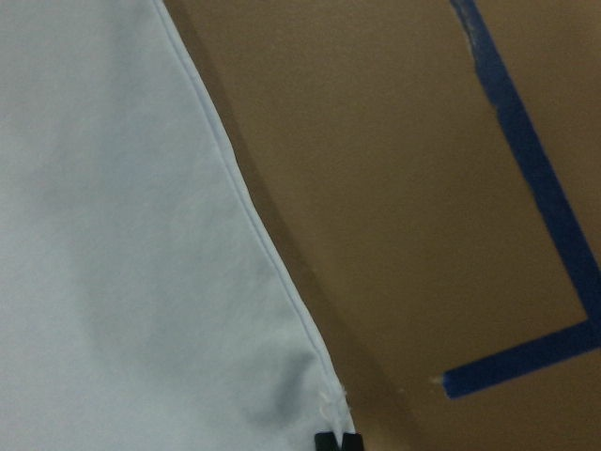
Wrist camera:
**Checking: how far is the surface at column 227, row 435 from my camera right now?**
~0.167 metres

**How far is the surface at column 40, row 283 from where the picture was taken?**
~0.181 metres

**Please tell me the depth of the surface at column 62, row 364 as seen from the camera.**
~0.178 metres

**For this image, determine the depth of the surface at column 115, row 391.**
~0.174 metres

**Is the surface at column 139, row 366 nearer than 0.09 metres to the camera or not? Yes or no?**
No

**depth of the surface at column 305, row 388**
~0.162 metres

